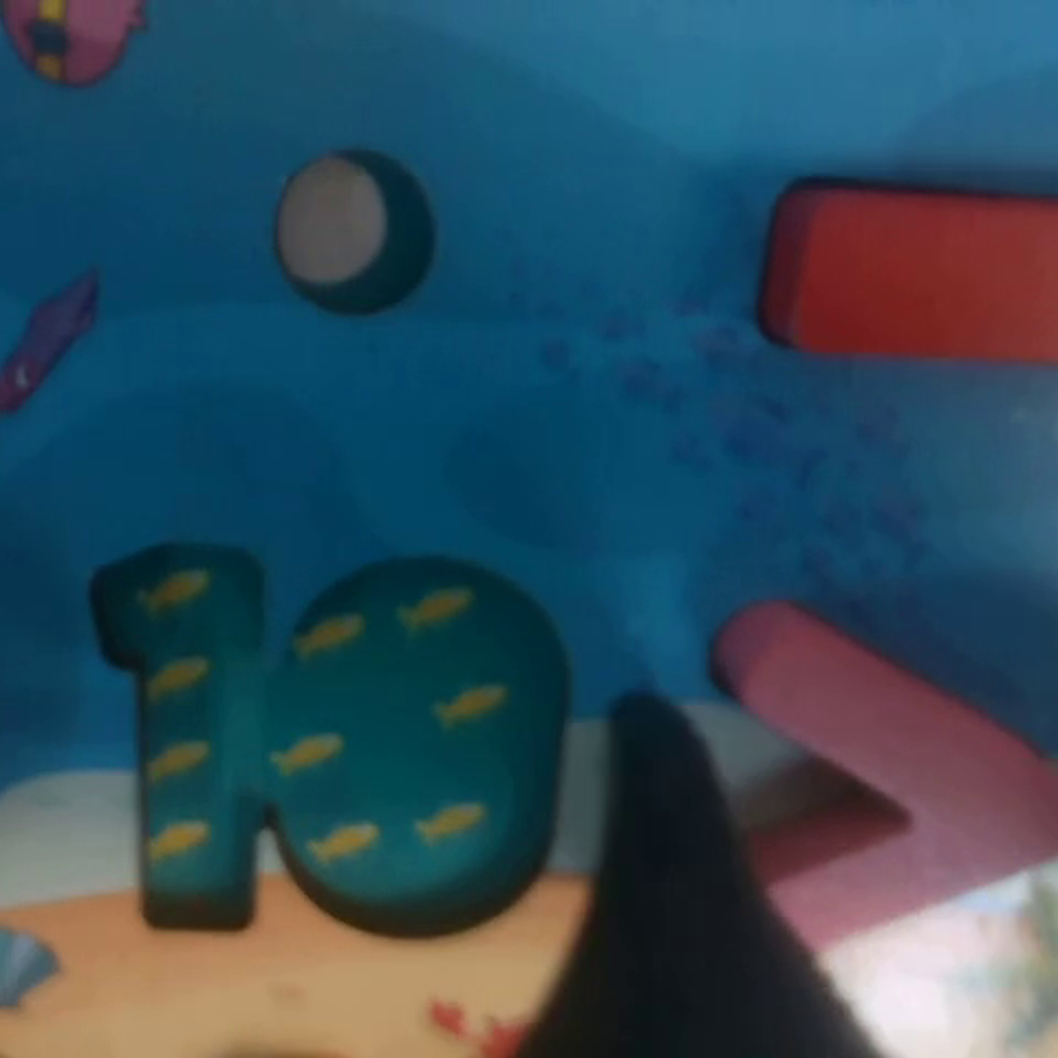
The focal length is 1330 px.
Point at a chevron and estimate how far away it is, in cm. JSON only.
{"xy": [909, 761], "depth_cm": 11.6}
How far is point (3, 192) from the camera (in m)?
0.11
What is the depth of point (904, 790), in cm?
11.7
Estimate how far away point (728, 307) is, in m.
0.11
